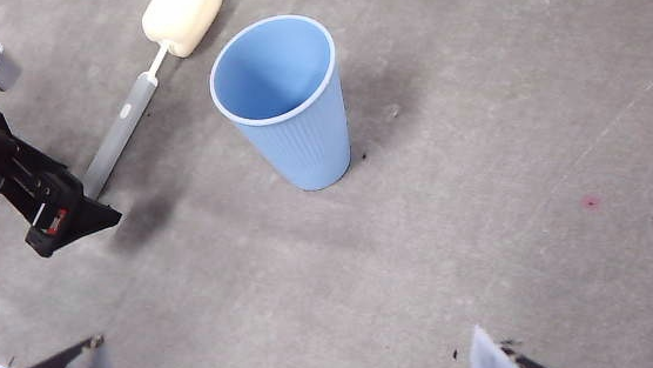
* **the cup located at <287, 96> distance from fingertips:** 304 millimetres
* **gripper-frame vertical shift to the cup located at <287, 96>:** 34 millimetres up
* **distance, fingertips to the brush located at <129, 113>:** 413 millimetres
